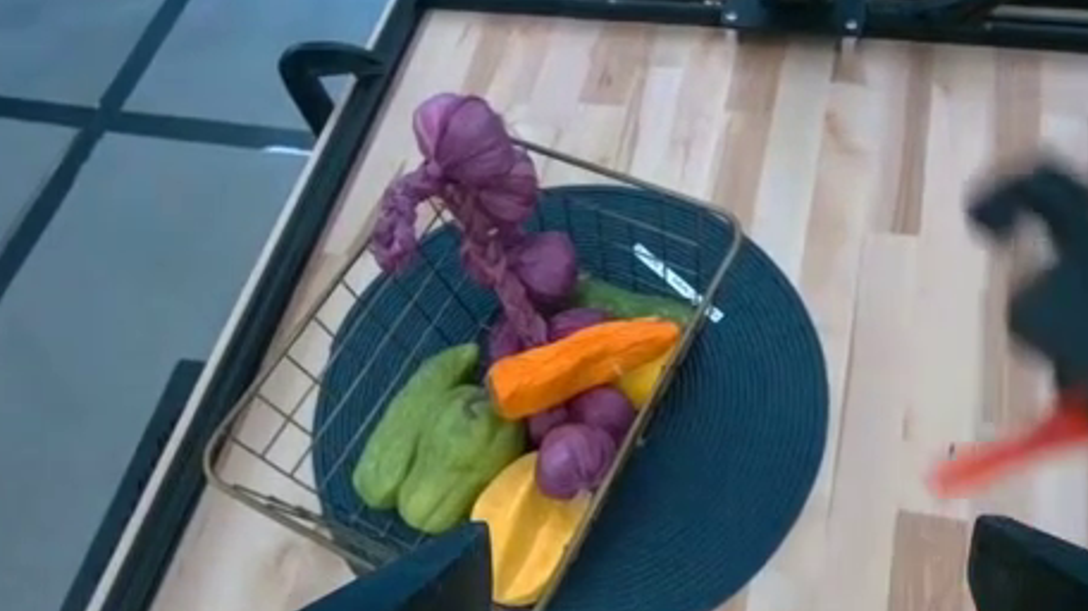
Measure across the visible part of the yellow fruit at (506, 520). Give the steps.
Actual size ≈ 6.7 cm
Endpoints: (475, 502), (563, 555)
Apparent size = √((563 − 475)² + (555 − 502)²) = 103 px
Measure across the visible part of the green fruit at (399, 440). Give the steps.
Actual size ≈ 12.4 cm
Endpoints: (363, 503), (454, 346)
Apparent size = √((454 − 363)² + (503 − 346)²) = 181 px
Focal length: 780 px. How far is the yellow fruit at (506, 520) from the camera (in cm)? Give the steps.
Depth = focal length × actual size / apparent size = 780 × 6.7 / 103 = 50.7 cm
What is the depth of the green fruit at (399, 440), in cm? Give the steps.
Depth = focal length × actual size / apparent size = 780 × 12.4 / 181 = 53.4 cm
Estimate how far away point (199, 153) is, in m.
1.894
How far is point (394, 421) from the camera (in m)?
0.526
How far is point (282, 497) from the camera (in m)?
0.559
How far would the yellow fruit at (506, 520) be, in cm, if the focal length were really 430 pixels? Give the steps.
Depth = focal length × actual size / apparent size = 430 × 6.7 / 103 = 28.0 cm
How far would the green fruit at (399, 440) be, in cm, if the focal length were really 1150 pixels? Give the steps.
Depth = focal length × actual size / apparent size = 1150 × 12.4 / 181 = 78.8 cm
